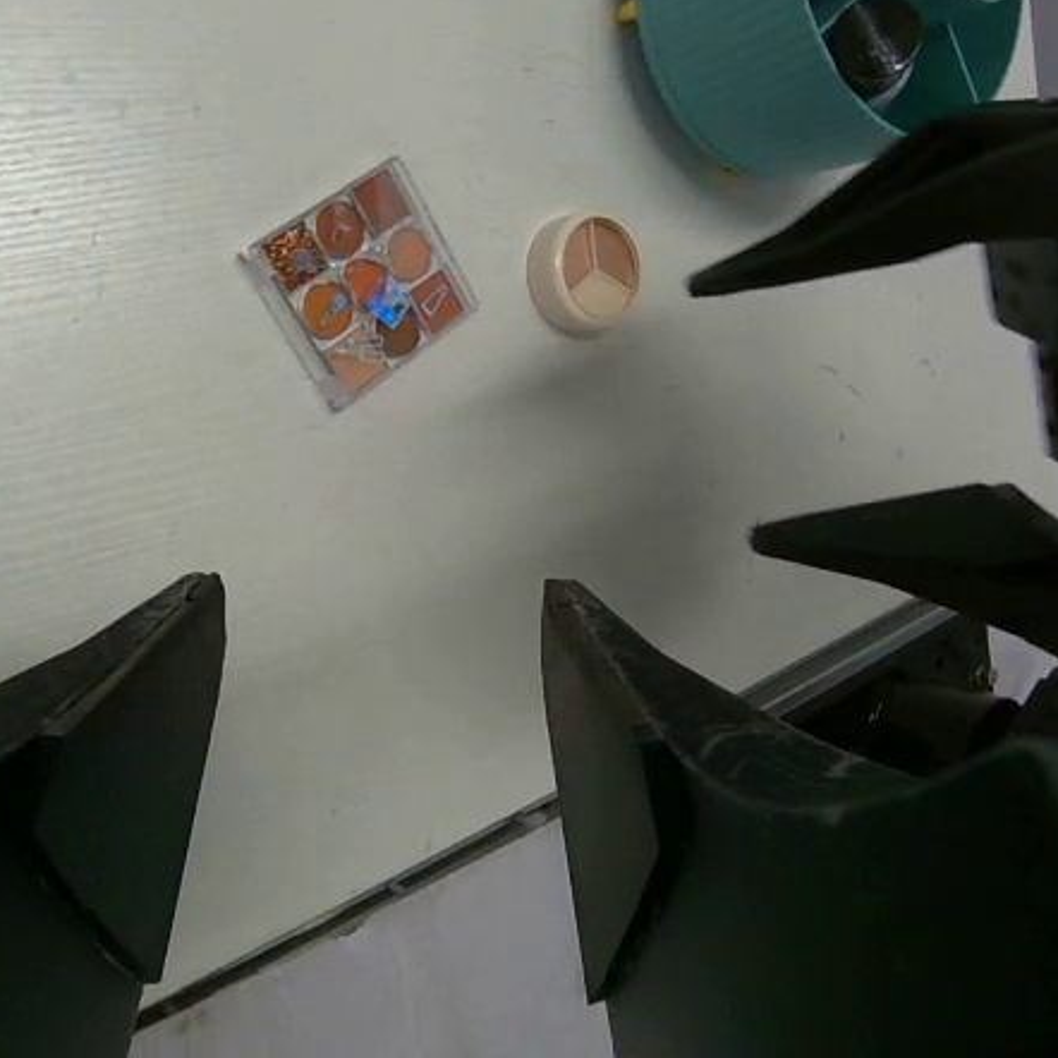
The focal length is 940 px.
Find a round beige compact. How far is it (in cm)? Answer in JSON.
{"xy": [587, 274], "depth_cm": 38.2}
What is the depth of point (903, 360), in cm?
51.6
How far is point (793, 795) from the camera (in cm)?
6.5
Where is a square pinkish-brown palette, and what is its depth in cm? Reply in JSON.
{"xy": [362, 278], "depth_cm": 34.6}
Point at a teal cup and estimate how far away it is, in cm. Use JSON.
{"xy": [815, 32], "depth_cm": 32.3}
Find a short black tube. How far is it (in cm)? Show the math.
Pixel: (884, 51)
Edges: (845, 11), (908, 73)
Size in the image = √((908 - 845)² + (73 - 11)²) = 88 px
True size ≈ 3.1 cm
Depth = focal length · true size / size in the image = 940 · 3.1 / 88 = 33.1 cm
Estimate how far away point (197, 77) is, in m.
0.313
